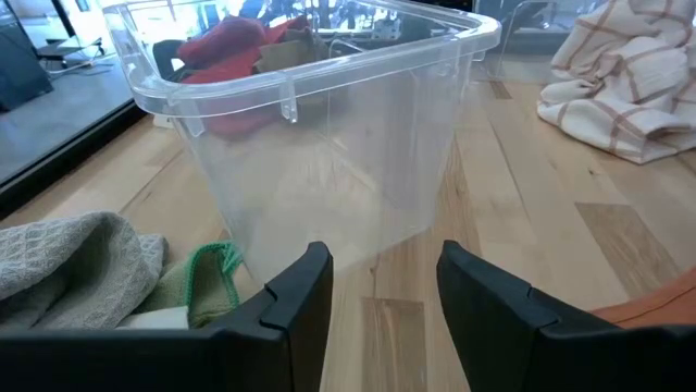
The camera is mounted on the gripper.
Operator: Looking at the gripper, is the pinkish-tan towel near (620,103) off to its left or its right?
(A) right (B) left
Robot: A
Operator: From the fingertips, how far forward (along the gripper axis) is the bin near (306,88)? A rough figure will do.
Robot: 4 cm
Operator: what's the in-plane offset to the grey towel near (81,267) from the tool tip's line
(A) left 16 cm, then up 5 cm (B) right 16 cm, then down 5 cm (C) right 16 cm, then up 5 cm (D) left 16 cm, then down 5 cm
Robot: D
